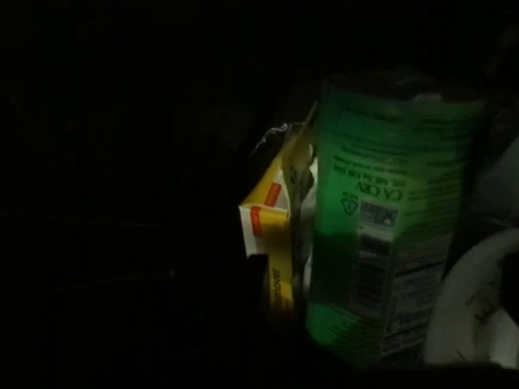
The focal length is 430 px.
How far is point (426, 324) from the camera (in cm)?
20.8
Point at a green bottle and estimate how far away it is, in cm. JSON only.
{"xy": [392, 140], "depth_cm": 16.6}
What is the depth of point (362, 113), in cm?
16.6
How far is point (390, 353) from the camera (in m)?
0.201
